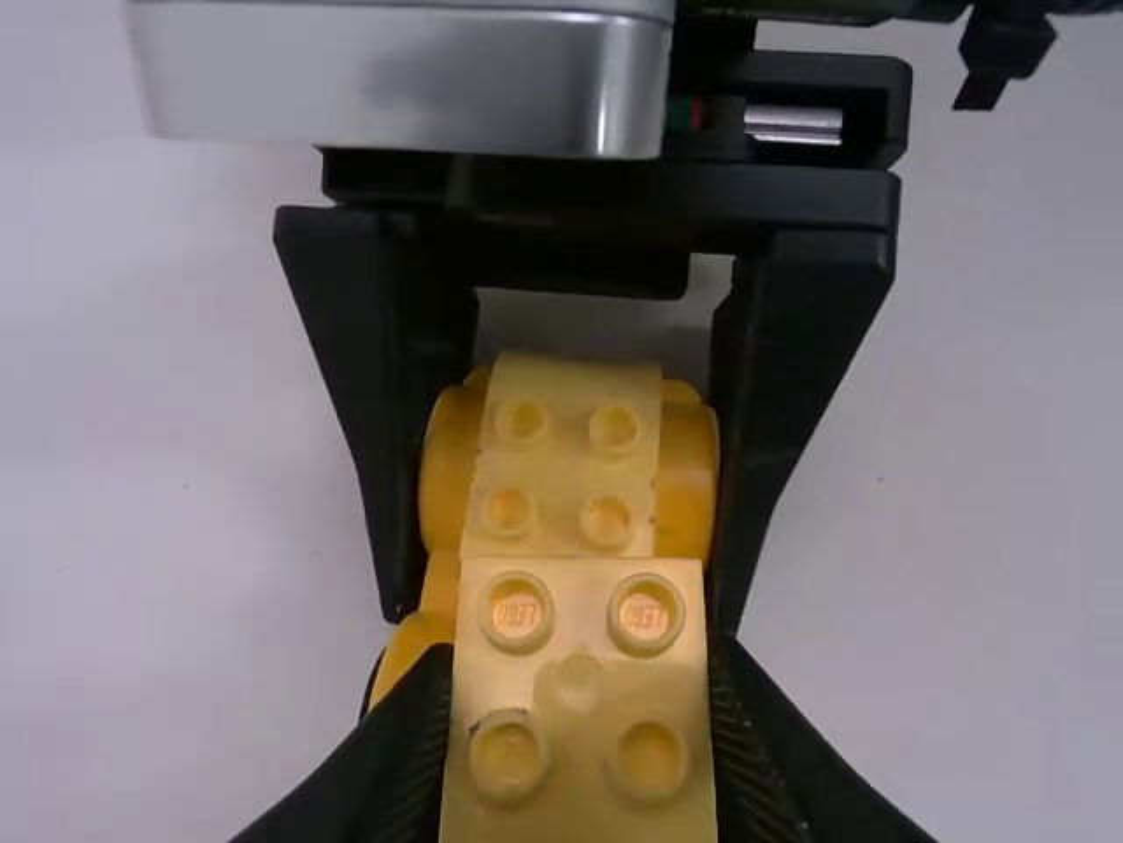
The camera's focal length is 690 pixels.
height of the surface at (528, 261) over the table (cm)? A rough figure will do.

It's 3 cm up.

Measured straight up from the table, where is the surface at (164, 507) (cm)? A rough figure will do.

It's 0 cm up.

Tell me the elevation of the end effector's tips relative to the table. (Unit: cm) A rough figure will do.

I'd estimate 5 cm.

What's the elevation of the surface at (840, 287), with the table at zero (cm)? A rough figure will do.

Its height is 7 cm.

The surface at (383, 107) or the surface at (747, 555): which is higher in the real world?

The surface at (383, 107) is higher.

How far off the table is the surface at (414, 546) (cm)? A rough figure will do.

It's 2 cm up.

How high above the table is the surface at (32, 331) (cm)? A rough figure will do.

It's 0 cm up.

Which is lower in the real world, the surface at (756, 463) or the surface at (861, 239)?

It's the surface at (756, 463).

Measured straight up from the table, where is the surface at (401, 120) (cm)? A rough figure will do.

It's 10 cm up.

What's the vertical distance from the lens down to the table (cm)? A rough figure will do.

It's 15 cm up.

